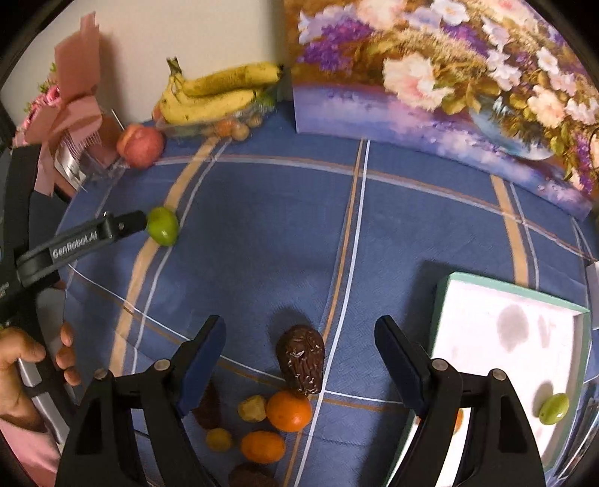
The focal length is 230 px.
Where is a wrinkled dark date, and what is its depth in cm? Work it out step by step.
Position in the image: (300, 347)
Endpoints: (277, 360), (324, 360)
Size in the image = 324 - 277 = 47 px
True size: about 3.4 cm
Depth = focal length * true size / size in the image = 230 * 3.4 / 47 = 16.6 cm
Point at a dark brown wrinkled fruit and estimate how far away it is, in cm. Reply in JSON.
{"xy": [206, 413], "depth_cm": 15.3}
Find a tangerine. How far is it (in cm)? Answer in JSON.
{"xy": [288, 411], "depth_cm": 14.1}
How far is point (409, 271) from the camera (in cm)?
19.6
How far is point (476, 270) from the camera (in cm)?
18.1
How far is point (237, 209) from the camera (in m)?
0.25
